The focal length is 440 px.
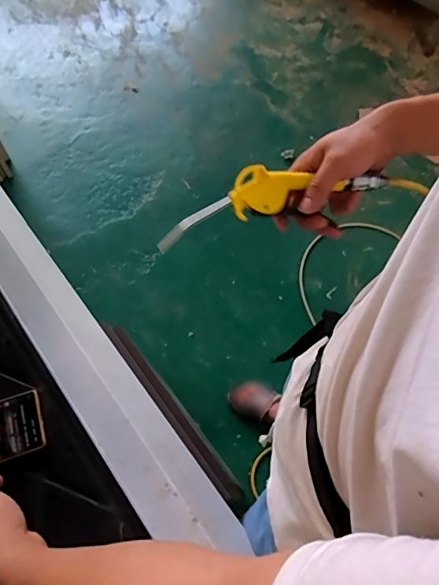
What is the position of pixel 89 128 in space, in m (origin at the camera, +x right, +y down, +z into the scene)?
(-0.610, -0.768, 2.061)

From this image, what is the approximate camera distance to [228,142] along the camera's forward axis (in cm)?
208.2

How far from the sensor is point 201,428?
1366 mm

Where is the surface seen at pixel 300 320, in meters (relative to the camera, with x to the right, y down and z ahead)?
(0.283, 0.098, 1.547)

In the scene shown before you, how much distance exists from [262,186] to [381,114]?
152 mm

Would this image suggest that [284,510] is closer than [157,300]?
Yes

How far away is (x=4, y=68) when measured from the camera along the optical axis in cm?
225.9

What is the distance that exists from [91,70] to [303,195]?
2160 millimetres

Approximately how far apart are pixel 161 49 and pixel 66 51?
0.498 m

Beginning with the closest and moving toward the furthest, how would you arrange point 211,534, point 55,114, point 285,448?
point 285,448
point 211,534
point 55,114

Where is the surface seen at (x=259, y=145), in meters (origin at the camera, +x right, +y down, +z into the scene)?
(0.190, -0.702, 2.104)

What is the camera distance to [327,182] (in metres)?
0.476

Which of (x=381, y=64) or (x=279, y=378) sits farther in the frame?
(x=381, y=64)

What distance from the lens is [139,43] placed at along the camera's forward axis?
2.367 meters

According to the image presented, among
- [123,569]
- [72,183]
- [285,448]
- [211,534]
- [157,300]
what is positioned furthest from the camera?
[72,183]

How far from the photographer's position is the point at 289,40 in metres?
2.447

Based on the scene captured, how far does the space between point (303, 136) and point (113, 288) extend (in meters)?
1.217

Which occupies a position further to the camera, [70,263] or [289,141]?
[289,141]

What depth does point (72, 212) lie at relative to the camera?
1.790 meters

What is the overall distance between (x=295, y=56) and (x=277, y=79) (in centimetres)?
19.6

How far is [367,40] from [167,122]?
4.234 ft

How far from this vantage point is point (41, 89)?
7.141ft

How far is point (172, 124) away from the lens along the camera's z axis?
2055 millimetres
